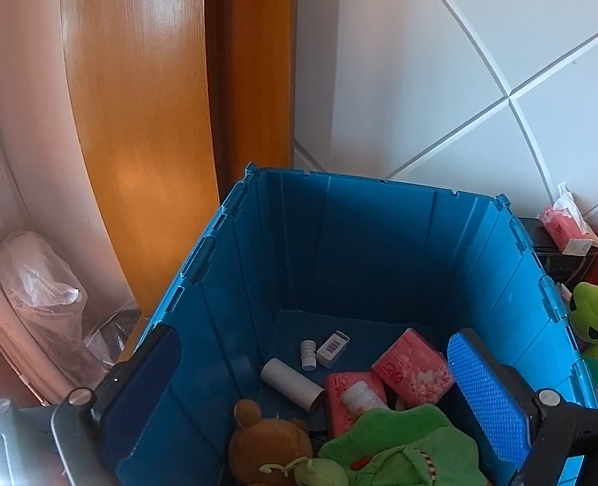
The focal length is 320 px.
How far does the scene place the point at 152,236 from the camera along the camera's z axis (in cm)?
63.3

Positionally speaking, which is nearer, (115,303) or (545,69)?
(545,69)

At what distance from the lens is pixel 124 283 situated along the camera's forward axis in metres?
0.986

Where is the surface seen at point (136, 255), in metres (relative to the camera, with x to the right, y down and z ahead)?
(-0.376, 0.030, 0.679)

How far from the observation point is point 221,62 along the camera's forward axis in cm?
44.5

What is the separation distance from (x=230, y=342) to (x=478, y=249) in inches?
15.63

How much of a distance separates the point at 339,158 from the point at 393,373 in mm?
425

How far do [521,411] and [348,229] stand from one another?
1.498 ft

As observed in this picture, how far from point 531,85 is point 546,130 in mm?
112

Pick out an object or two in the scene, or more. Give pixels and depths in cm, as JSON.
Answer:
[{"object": "small white bottle", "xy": [308, 354], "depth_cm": 53.7}, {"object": "small barcoded box", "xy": [333, 347], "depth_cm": 54.1}, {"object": "brown teddy bear", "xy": [260, 458], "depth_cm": 32.4}, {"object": "white cardboard roll", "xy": [291, 383], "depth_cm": 46.8}, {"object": "white tiled wall", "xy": [496, 65], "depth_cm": 46.5}]

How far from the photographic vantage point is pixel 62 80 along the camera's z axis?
1.938 ft

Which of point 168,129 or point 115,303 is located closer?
point 168,129

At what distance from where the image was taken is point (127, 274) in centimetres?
73.0

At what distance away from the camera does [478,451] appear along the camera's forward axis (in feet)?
0.969

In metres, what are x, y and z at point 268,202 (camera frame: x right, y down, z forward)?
(-0.048, -0.063, 0.501)

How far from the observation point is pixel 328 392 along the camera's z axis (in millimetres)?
454

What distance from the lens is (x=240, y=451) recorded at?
33.0cm

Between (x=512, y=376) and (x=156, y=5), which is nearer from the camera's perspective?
(x=512, y=376)
